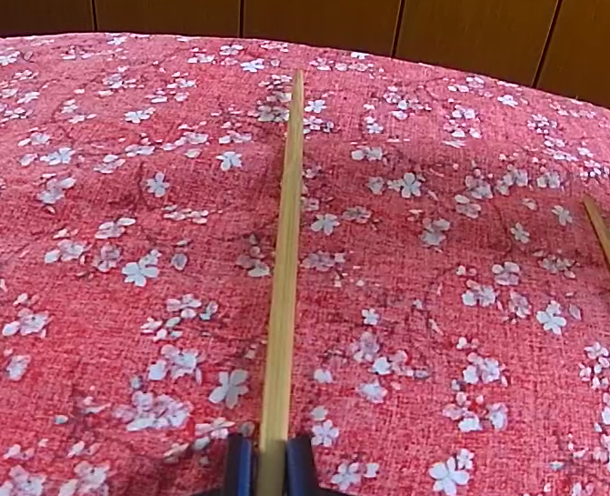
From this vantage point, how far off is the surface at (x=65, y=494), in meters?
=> 0.108m
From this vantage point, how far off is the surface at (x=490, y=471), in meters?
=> 0.126m
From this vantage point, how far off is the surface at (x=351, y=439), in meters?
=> 0.129m
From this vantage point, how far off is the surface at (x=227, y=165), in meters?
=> 0.200m
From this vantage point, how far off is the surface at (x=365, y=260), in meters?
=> 0.173m
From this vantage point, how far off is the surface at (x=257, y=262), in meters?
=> 0.168m
